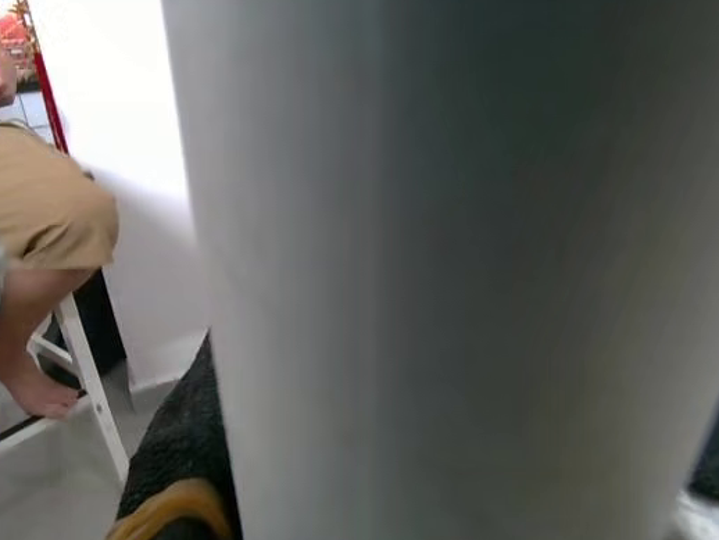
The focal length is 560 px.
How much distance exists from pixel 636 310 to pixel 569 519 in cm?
2.7

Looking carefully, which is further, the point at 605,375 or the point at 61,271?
the point at 61,271

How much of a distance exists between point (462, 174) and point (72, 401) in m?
1.178

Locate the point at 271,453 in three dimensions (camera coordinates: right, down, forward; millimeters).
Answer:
(-10, 21, 66)

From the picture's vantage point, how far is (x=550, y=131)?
43 mm

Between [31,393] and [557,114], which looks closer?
[557,114]

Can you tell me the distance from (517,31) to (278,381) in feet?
0.135

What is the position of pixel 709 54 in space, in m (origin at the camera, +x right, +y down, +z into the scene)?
(0.026, -0.016, 0.042)

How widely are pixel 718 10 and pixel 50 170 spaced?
1001 millimetres

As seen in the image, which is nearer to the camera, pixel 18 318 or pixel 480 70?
pixel 480 70

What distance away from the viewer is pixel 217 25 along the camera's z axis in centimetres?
5.0

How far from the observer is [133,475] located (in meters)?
0.066

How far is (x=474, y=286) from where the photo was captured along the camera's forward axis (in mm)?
50

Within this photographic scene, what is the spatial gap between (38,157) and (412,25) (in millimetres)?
1010

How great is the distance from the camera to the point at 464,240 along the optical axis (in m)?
0.048

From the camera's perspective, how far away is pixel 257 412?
0.065 metres

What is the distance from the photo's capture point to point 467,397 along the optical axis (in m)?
0.055

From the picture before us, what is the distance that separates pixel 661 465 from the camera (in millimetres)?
63

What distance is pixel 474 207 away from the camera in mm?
47

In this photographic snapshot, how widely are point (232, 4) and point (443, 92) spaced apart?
2.1cm

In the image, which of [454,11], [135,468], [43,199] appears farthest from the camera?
[43,199]

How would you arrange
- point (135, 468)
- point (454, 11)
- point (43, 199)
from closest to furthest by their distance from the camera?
point (454, 11)
point (135, 468)
point (43, 199)

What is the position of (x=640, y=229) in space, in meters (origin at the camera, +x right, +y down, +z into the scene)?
(0.023, -0.003, 0.048)
